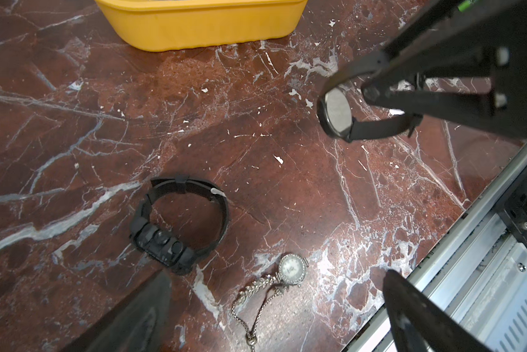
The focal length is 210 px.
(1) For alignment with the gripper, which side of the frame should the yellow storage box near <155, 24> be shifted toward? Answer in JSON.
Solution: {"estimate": "right"}
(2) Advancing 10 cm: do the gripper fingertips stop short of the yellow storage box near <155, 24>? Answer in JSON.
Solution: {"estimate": true}
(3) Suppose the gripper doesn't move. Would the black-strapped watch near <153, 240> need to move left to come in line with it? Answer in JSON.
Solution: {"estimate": false}
